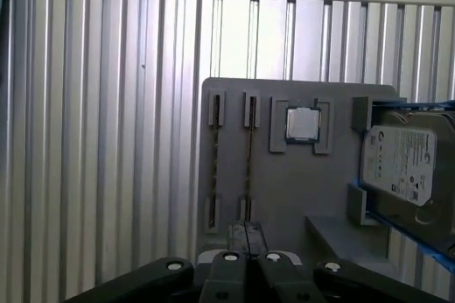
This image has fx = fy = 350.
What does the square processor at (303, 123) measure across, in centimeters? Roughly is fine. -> 3 centimeters
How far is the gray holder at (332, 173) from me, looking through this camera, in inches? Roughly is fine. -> 15 inches
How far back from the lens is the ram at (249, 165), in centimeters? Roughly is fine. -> 36 centimeters
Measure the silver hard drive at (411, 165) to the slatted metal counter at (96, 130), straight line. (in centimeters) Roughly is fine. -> 30 centimeters
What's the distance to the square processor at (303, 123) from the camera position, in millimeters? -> 355 millimeters
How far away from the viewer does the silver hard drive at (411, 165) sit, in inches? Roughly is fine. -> 11 inches
